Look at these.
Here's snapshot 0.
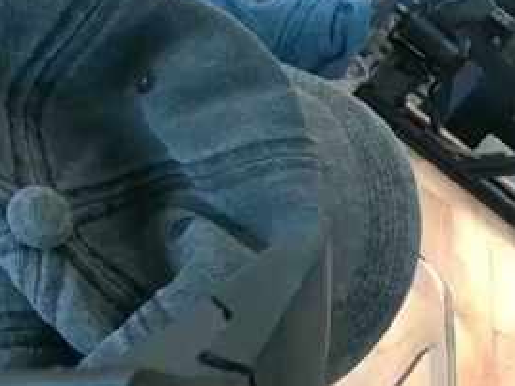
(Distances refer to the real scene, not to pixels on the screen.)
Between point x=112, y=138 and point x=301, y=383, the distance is 6 inches.
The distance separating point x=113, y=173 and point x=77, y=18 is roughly 2 inches.
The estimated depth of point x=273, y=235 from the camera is 8 inches.
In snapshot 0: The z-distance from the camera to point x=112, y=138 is 8 inches.
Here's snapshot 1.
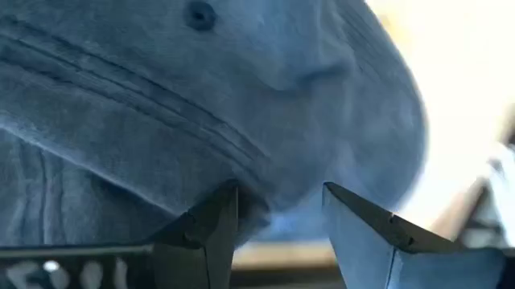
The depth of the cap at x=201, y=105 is 4 inches.
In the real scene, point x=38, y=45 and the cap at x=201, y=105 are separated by 2 inches, point to point.
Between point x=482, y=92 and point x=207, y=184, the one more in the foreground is point x=207, y=184.
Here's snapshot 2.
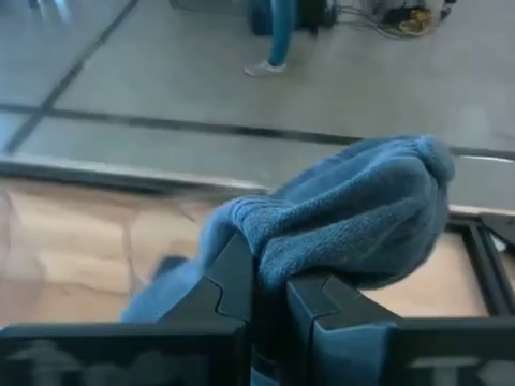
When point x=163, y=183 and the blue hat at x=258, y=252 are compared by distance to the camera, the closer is the blue hat at x=258, y=252.
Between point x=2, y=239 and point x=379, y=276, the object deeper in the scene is point x=2, y=239.
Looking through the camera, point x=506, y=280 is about 15 inches away.
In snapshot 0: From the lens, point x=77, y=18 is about 7 inches away.
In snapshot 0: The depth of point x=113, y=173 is 8 inches.
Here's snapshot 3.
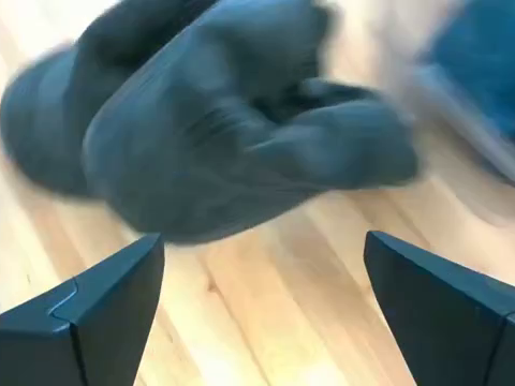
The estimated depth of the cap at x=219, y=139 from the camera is 7 inches.
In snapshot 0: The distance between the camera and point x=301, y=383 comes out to 3 inches.
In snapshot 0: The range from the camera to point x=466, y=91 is 40 inches.
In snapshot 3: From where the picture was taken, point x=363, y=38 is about 11 inches away.
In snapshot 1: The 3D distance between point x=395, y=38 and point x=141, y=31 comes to 6 inches.
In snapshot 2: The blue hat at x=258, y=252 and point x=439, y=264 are 15 inches apart.
